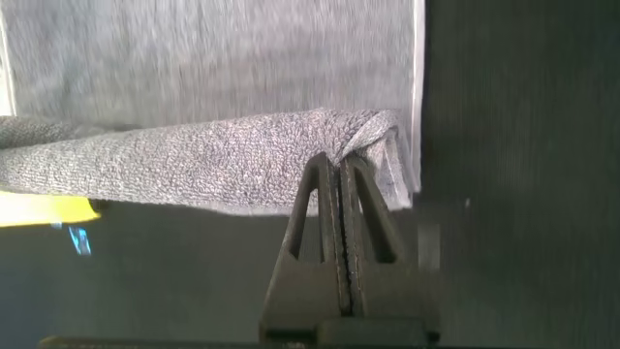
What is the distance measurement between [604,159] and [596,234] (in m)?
0.045

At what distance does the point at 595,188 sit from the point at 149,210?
1.042 feet

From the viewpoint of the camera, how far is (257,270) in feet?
0.832

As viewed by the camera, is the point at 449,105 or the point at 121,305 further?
the point at 121,305

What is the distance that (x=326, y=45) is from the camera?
199mm

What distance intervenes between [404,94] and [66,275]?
367mm

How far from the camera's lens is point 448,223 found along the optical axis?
0.206 m

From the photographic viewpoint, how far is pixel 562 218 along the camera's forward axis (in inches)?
7.36

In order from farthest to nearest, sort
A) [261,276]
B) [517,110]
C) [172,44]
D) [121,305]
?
[121,305] → [261,276] → [172,44] → [517,110]

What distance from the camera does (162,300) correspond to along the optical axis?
289 mm

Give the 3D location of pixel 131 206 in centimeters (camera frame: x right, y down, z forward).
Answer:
(-15.6, 2.5, 27.6)

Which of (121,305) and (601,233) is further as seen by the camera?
(121,305)

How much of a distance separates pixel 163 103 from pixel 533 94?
24.2 cm

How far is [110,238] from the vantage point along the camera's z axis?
0.957ft

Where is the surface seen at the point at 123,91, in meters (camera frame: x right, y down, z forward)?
(-0.136, -0.063, 0.229)

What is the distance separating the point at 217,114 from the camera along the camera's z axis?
0.227 metres

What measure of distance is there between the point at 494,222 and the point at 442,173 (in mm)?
45

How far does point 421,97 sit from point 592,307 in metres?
0.168

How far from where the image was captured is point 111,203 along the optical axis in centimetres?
28.2

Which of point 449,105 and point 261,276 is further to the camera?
point 261,276

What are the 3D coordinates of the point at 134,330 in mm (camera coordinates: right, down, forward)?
(-172, 150, 308)

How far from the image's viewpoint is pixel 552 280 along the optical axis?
0.642ft

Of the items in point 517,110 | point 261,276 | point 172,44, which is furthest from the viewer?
point 261,276
